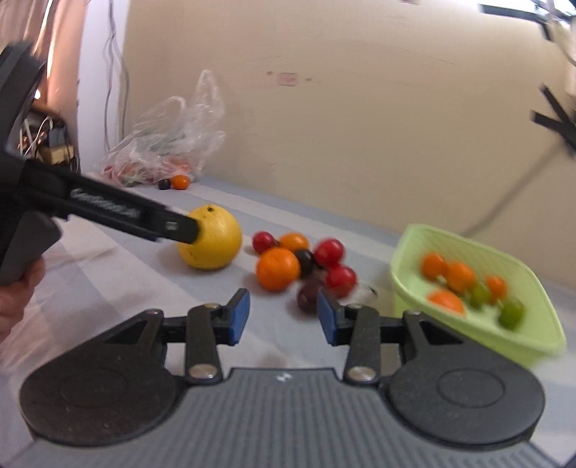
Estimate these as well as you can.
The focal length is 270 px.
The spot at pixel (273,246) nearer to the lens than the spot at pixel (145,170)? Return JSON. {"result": true}
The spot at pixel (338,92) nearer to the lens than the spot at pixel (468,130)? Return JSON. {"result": false}
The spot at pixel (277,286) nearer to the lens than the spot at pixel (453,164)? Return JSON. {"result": true}
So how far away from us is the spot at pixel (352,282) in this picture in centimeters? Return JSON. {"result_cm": 22.1}
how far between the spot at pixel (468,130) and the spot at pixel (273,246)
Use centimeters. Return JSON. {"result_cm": 32.3}
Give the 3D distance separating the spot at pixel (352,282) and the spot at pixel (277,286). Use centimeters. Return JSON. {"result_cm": 6.4}
